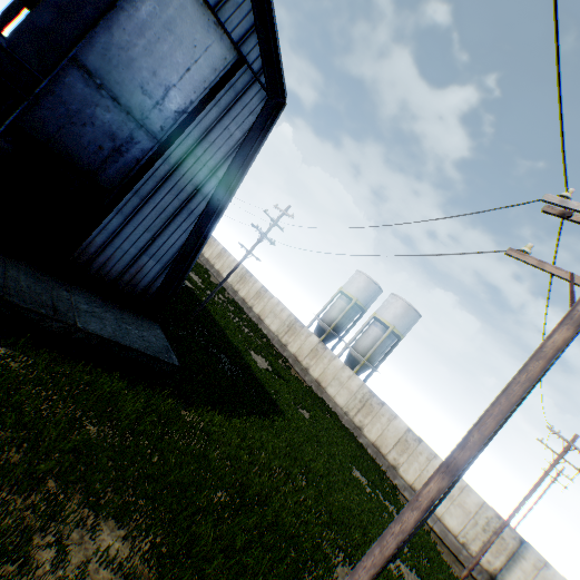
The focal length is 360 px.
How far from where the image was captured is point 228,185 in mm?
15290

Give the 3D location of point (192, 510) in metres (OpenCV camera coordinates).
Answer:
(-2.41, 5.38, 9.10)

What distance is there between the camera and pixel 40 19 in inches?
374

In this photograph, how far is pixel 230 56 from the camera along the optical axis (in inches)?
500

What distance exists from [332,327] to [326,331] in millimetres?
760

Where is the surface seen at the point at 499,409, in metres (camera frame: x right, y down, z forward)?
(2.50, 1.41, 4.32)

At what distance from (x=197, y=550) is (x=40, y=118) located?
12599 millimetres

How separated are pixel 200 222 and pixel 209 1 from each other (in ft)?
25.9

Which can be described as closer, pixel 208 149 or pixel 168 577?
pixel 168 577

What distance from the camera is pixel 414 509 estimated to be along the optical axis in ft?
14.3

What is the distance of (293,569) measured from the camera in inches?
403

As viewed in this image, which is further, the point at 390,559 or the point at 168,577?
the point at 168,577

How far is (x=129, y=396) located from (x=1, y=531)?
16.0 ft

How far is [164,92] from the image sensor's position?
478 inches

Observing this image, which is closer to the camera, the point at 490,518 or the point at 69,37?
the point at 69,37

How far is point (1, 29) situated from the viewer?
4054cm

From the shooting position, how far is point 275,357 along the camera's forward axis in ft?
106

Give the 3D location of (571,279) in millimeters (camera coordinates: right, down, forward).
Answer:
(3708, -145, 4651)

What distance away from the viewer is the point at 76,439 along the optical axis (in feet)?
26.5

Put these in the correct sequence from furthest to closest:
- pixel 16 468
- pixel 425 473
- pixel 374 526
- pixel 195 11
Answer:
1. pixel 425 473
2. pixel 374 526
3. pixel 195 11
4. pixel 16 468

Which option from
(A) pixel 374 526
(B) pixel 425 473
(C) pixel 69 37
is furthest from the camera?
(B) pixel 425 473

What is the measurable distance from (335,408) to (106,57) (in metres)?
28.0

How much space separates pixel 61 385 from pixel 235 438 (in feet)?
21.6
